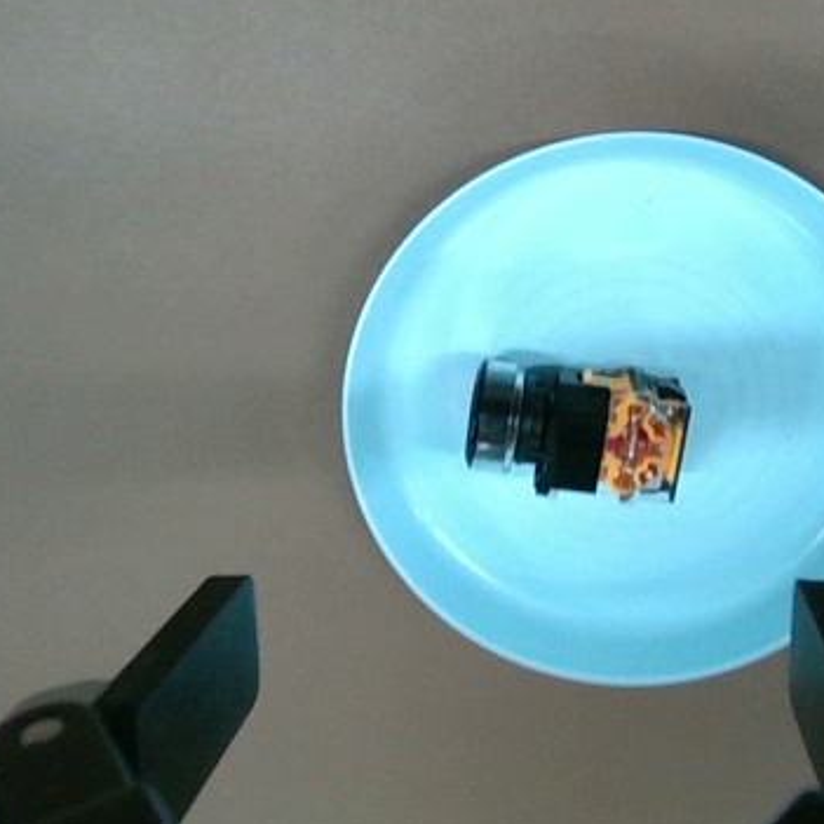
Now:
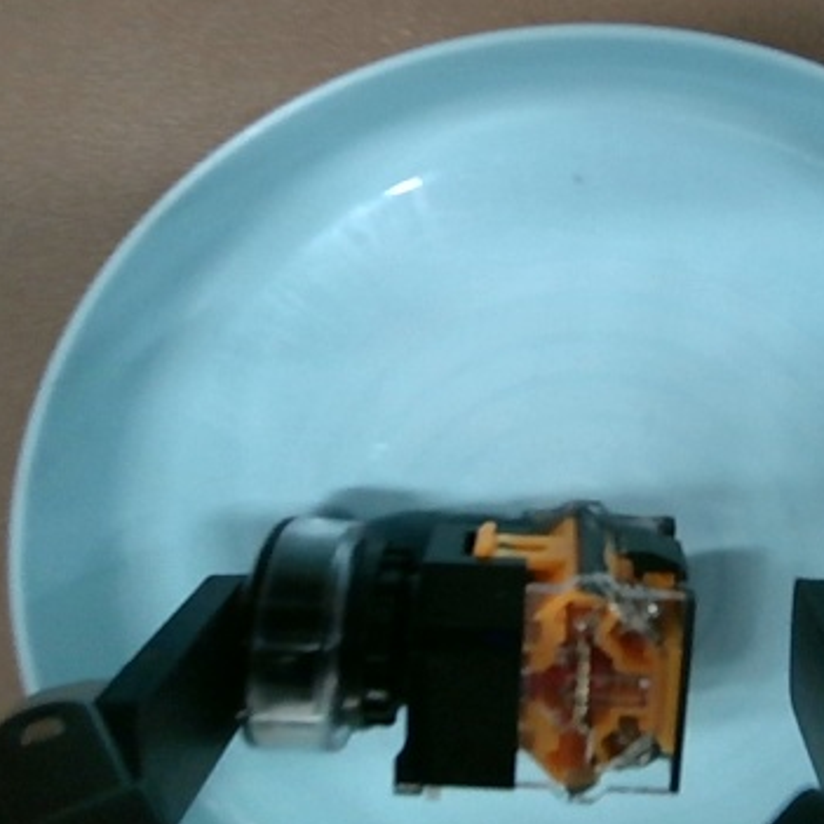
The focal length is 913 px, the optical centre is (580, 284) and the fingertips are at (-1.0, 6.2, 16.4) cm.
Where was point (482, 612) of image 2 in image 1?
[587, 408]
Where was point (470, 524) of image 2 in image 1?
[578, 369]
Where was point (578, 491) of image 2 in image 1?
[631, 360]
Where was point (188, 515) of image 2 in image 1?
[424, 356]
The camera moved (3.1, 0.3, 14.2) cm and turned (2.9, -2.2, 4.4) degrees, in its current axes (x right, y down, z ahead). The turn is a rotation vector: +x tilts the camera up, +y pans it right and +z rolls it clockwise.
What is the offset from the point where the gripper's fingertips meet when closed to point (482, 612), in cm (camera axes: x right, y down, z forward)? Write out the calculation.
In image 1: (587, 408)
Lens distortion: small
Without the rotation = (587, 408) rotated by (-2.9, 2.2, -4.4) degrees = (634, 453)
Disparity in y = 453 - 612 = -159 px
Pixels from centre = 453 - 284 = 169 px
Depth = (focal length · move down - pixels from centre · move ahead) / disparity = (913 · 0.3 - 169 · 14.2) / (-159) = (273.9 - 2399.8) / (-159) = -2125.9 / (-159) = 13.4 cm
Right of the camera = (x - centre x) · depth / focal length = (482 - 580) · 13.4 / 913 = -1.4 cm
Down from the camera = (y - centre y) · depth / focal length = (612 - 284) · 13.4 / 913 = 4.8 cm
Offset = (right, down, depth) - fingertips = (-1.4, 4.8, 13.4) - (-1.0, 6.2, 16.4) = (-0.4, -1.4, -3.0) cm
Would the fingertips close on that exact spot? maybe
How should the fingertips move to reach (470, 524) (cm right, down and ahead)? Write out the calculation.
In image 1: (578, 369)
Lens distortion: small
Without the rotation = (578, 369) rotated by (-2.9, 2.2, -4.4) degrees = (621, 414)
Disparity in x = 621 - 470 = 151 px
Pixels from centre = 621 - 580 = 41 px
Depth = (focal length · move right - pixels from centre · move ahead) / disparity = (913 · 3.1 - 41 · 14.2) / 151 = (2830.3 - 582.2) / 151 = 2248.1 / 151 = 14.9 cm
Right of the camera = (x - centre x) · depth / focal length = (470 - 580) · 14.9 / 913 = -1.8 cm
Down from the camera = (y - centre y) · depth / focal length = (524 - 284) · 14.9 / 913 = 3.9 cm
Offset = (right, down, depth) - fingertips = (-1.8, 3.9, 14.9) - (-1.0, 6.2, 16.4) = (-0.8, -2.3, -1.5) cm
Would the fingertips close on that exact spot? no
